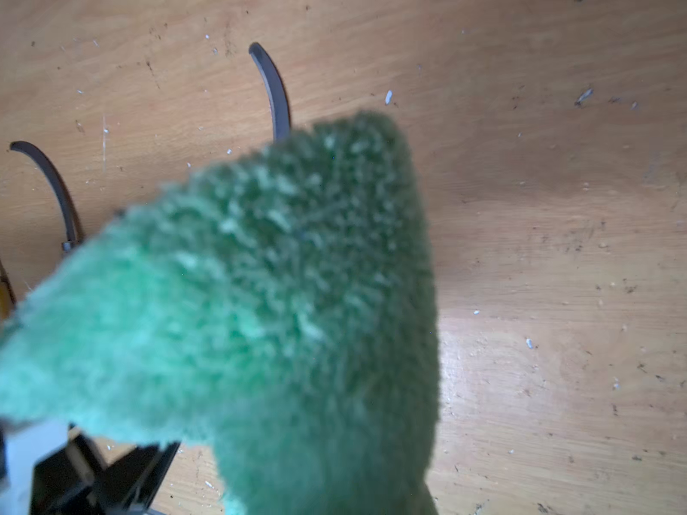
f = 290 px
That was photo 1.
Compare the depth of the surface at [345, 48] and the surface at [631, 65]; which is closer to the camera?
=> surface at [631, 65]
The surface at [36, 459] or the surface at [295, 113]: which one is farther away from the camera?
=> surface at [295, 113]
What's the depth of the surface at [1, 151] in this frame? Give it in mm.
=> 349
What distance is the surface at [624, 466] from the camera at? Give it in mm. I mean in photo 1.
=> 189
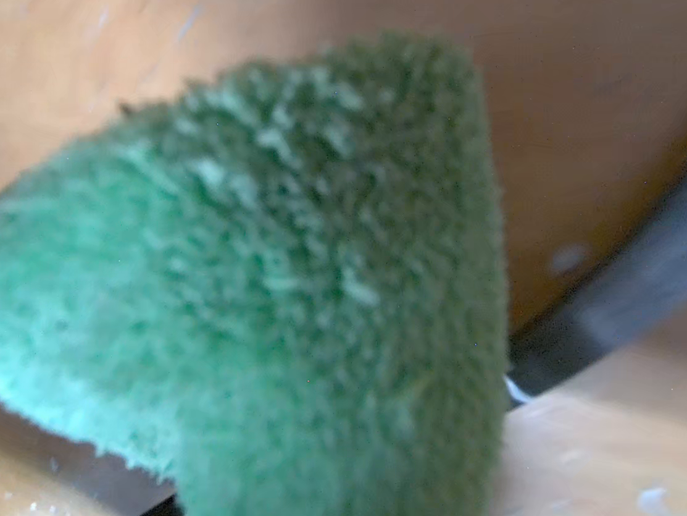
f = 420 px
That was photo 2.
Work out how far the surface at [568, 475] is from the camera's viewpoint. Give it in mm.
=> 113
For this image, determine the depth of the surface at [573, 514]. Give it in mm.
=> 116
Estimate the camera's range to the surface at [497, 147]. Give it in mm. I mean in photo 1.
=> 186
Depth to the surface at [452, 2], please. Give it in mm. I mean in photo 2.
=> 82
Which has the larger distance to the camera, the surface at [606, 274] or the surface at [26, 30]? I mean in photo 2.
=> surface at [26, 30]
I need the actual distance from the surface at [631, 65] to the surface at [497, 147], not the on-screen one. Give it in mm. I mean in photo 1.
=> 69
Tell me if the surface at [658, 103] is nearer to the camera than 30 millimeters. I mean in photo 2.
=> Nope.
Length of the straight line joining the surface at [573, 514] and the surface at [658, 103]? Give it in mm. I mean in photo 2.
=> 97
